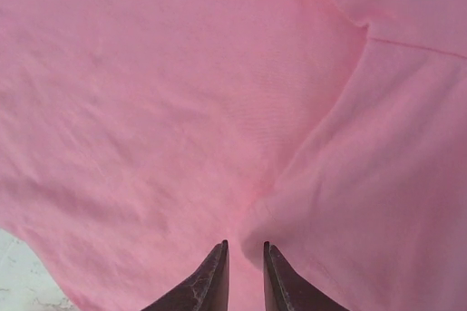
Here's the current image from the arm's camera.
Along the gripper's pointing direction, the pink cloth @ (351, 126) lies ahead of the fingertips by four centimetres.
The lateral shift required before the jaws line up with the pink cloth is four centimetres right.
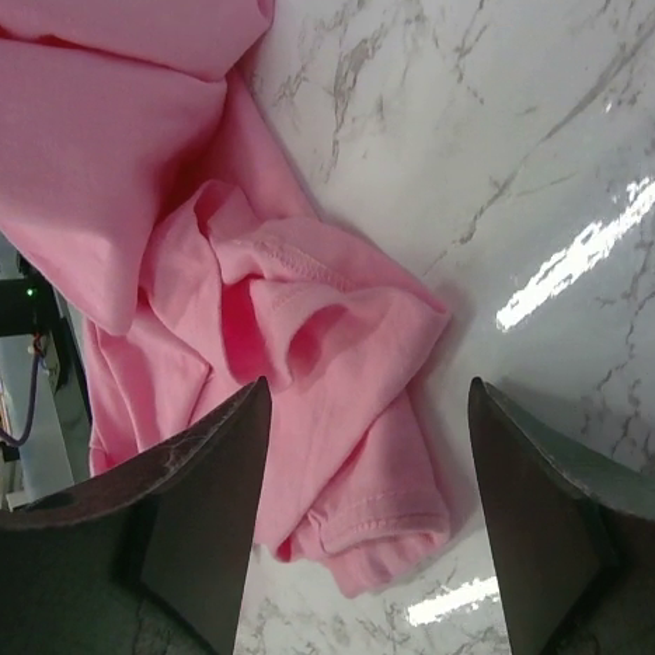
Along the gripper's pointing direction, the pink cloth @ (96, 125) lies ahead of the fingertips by ten centimetres.
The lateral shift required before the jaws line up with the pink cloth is ten centimetres left.
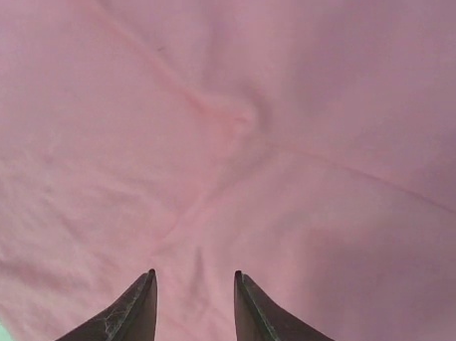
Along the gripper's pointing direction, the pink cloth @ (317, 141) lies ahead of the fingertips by seven centimetres.
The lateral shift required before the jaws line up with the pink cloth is six centimetres right.
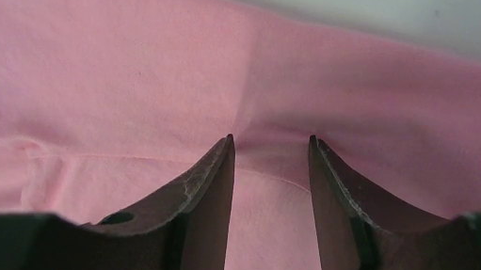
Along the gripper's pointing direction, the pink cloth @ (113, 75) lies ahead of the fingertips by four centimetres.
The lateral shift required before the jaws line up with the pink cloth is seven centimetres left.
